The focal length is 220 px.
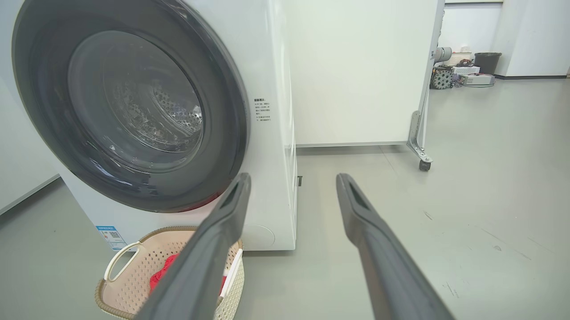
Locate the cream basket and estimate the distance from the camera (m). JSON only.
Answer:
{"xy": [133, 276], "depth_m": 0.475}

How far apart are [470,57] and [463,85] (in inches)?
21.58

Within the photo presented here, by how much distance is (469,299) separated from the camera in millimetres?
452

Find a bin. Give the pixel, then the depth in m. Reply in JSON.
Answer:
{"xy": [488, 63], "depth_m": 2.241}

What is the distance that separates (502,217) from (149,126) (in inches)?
39.63

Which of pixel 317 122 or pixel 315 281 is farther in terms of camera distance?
pixel 317 122

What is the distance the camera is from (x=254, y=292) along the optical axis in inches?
20.20

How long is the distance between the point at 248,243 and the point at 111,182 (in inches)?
13.37

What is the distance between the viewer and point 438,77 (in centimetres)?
206.9

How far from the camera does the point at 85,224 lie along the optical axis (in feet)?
2.56

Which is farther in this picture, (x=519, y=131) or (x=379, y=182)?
(x=519, y=131)

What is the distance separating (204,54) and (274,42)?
0.11 meters

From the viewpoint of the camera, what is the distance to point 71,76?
39.1cm

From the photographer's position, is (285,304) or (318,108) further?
(318,108)

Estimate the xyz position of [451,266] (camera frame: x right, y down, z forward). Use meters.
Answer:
(0.417, 0.265, 0.526)

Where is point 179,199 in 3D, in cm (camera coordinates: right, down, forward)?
(-21.3, 8.3, 45.0)

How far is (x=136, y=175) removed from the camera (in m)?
0.47

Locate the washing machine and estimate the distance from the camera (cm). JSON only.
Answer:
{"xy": [274, 133], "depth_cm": 41.4}

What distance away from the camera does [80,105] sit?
0.42 meters

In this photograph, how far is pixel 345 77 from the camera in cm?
88.7
